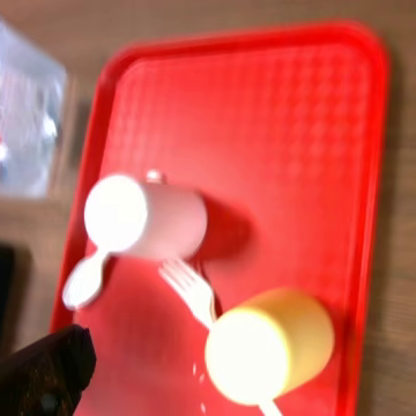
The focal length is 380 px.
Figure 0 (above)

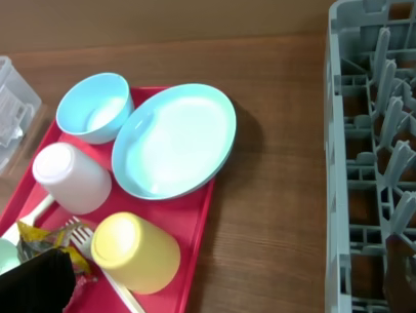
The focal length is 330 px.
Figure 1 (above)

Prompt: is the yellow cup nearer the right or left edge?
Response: Left.

